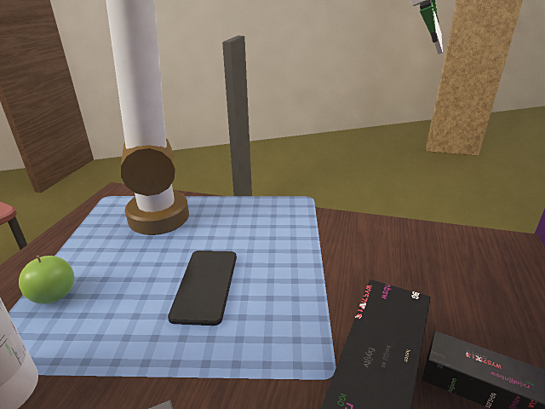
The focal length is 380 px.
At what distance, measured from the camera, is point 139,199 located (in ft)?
2.12

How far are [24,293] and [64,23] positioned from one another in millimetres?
2461

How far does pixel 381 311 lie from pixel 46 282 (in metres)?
0.41

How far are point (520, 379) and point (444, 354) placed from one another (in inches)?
2.73

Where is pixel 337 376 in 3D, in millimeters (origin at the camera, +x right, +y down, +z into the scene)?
(55, 146, 326)

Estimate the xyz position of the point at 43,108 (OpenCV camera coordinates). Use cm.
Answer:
(-140.7, -58.7, 234.9)

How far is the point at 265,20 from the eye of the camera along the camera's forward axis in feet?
8.86

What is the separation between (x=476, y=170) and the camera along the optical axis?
2601 millimetres

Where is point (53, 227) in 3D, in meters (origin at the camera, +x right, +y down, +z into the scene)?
(-0.389, 0.040, 0.680)

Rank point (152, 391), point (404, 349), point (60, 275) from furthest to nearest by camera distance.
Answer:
point (60, 275) > point (152, 391) > point (404, 349)

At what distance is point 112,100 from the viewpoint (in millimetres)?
2680

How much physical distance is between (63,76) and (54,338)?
8.145 feet

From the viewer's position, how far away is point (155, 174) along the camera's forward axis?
606 millimetres

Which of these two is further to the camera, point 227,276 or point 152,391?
point 227,276

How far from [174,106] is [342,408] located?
9.105 feet

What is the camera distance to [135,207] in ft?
2.18

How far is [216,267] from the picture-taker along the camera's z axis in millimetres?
568

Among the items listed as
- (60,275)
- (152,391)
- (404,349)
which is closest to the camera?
(404,349)

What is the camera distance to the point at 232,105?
173.1cm

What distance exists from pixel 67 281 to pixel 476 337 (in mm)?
524

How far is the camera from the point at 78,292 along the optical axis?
53.7 cm
